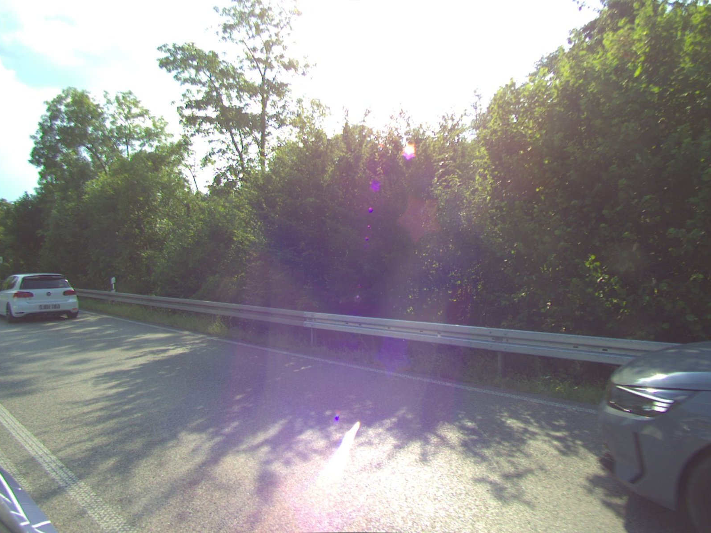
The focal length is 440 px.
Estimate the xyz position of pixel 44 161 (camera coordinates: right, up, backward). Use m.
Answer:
(-21.78, 7.19, -31.13)

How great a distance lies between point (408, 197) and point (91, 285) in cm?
1937

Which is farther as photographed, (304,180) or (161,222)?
(161,222)

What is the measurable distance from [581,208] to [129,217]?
17256 mm

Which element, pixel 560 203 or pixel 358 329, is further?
pixel 358 329

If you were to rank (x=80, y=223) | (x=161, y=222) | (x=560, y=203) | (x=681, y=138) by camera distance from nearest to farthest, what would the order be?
(x=681, y=138)
(x=560, y=203)
(x=161, y=222)
(x=80, y=223)

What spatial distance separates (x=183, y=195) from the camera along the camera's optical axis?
24.2m

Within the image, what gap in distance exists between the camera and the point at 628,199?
573 centimetres

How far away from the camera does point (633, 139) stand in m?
5.75

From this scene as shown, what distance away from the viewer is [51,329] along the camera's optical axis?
11802 mm

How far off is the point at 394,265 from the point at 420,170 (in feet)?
8.30

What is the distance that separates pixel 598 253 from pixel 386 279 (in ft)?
14.8

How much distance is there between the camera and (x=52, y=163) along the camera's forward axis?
3059 cm

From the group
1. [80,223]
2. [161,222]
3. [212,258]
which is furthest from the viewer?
[80,223]

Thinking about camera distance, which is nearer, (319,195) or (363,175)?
(363,175)

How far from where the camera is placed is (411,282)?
1040 cm

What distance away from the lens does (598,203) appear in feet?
20.0

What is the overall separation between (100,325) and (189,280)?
3.39 m

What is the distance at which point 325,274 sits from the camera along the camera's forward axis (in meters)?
10.7

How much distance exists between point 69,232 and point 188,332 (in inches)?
564

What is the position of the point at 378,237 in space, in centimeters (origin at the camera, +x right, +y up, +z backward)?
(49, 60, -947)

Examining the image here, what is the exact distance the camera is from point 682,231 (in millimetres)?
5336

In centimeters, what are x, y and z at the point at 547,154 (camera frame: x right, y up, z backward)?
(301, 170, -692)
